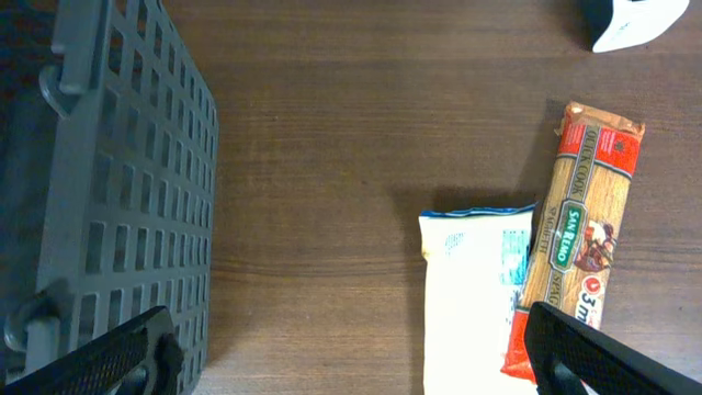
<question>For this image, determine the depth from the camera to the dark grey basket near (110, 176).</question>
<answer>From the viewpoint of this photo, the dark grey basket near (110, 176) is 198 mm away.</answer>
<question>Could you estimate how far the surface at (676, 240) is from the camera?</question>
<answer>The picture puts the surface at (676, 240) at a depth of 415 mm.</answer>
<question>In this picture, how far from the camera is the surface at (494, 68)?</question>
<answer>The surface at (494, 68) lies at roughly 454 mm from the camera.</answer>
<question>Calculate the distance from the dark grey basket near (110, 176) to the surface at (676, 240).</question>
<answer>The vector from the dark grey basket near (110, 176) to the surface at (676, 240) has a length of 564 mm.</answer>
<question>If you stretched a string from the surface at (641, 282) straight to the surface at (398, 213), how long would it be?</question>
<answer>The vector from the surface at (641, 282) to the surface at (398, 213) has a length of 291 mm.</answer>
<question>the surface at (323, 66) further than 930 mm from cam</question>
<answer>Nope</answer>
